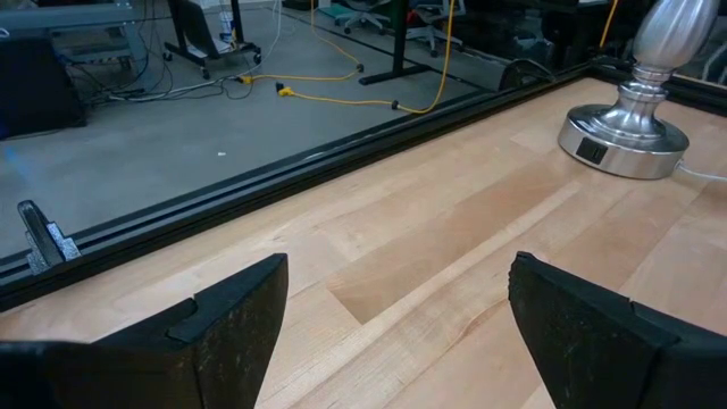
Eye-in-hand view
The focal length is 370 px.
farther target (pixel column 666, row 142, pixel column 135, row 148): pixel column 135, row 148
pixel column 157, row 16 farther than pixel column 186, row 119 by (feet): 2.6
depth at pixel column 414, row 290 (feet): 0.9
